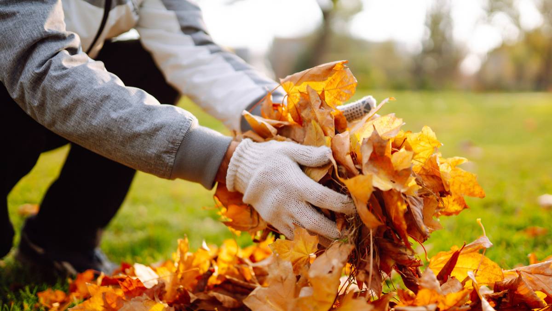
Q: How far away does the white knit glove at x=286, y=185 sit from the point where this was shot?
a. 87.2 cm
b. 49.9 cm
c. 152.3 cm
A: a
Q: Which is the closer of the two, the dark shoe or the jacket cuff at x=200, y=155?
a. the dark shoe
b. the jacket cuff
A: b
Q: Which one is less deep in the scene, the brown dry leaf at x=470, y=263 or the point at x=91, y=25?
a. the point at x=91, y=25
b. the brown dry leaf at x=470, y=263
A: b
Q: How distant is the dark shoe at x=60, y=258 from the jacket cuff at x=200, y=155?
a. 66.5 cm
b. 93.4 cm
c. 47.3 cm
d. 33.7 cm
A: c
